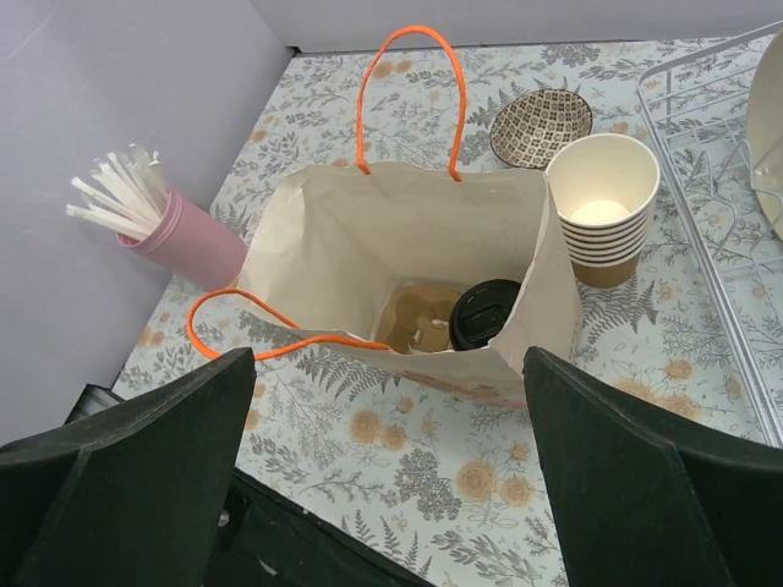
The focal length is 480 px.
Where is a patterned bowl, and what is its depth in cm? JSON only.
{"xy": [542, 121], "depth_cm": 60.1}
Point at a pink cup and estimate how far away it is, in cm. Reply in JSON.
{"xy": [189, 243], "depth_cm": 68.4}
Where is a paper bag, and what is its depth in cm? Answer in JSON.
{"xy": [346, 235], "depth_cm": 45.3}
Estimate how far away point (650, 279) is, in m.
0.502
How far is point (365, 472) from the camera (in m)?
0.549
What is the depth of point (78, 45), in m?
0.680
